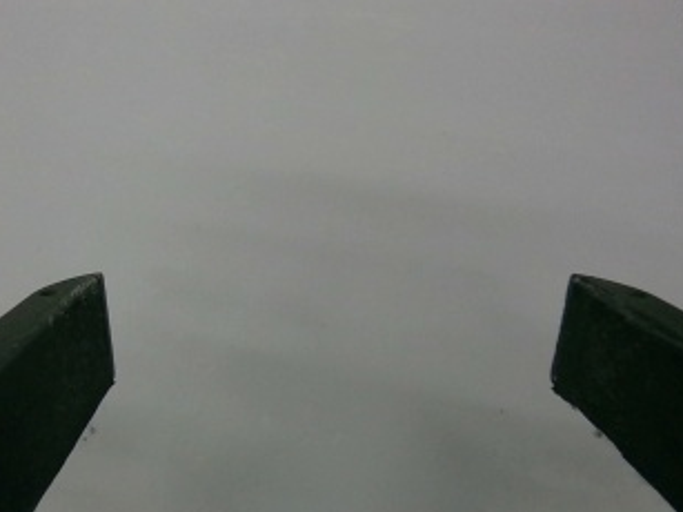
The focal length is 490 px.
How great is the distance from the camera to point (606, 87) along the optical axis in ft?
0.686

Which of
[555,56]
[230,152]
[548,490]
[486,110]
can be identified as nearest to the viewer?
[548,490]

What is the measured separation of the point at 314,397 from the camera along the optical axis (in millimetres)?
125

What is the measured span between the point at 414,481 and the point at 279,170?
0.107 m

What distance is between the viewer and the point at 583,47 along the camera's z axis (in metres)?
0.225

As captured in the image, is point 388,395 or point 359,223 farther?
point 359,223

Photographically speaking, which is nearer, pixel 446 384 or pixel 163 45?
pixel 446 384

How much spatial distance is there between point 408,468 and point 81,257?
0.112 m

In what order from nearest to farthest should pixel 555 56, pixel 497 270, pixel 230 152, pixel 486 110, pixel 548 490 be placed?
pixel 548 490, pixel 497 270, pixel 230 152, pixel 486 110, pixel 555 56

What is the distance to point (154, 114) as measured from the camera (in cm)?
18.2

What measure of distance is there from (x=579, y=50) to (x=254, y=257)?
17.6 cm

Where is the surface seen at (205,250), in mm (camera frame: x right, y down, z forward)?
(-43, -2, 148)

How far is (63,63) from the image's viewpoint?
0.197 metres

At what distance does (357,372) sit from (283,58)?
143 millimetres

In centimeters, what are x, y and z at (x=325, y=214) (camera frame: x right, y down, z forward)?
(-0.5, -1.3, 16.0)

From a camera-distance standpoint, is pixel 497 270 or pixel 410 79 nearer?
pixel 497 270

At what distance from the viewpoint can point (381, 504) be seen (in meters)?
0.113

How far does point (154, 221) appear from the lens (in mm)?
153

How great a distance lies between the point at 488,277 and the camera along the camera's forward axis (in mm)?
151

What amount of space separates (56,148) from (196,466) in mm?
128

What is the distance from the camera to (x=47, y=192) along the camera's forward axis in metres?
0.156

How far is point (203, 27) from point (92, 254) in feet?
0.425

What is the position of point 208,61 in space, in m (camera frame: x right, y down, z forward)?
(-0.058, -0.084, 0.204)
